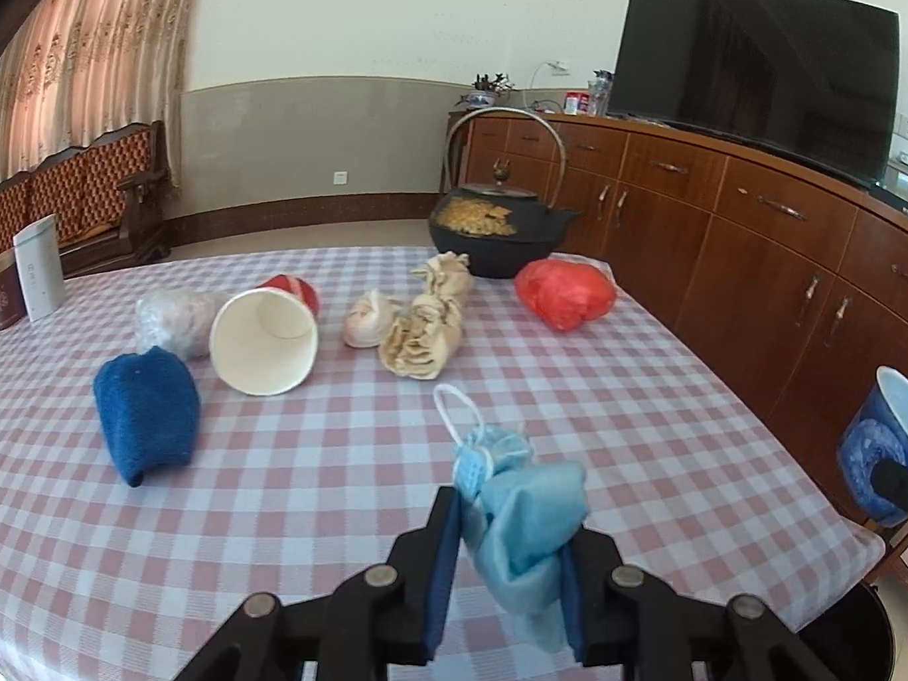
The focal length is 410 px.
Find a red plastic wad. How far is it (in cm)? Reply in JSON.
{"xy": [563, 293], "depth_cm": 31.2}
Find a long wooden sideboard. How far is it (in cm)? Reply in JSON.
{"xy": [812, 257], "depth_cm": 68.0}
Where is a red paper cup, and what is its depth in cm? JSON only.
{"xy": [265, 343], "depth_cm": 21.5}
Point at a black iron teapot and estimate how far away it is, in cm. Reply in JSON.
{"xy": [496, 226], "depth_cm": 37.4}
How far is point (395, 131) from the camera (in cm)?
206.4
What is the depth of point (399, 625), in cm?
6.3
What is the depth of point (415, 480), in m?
0.19
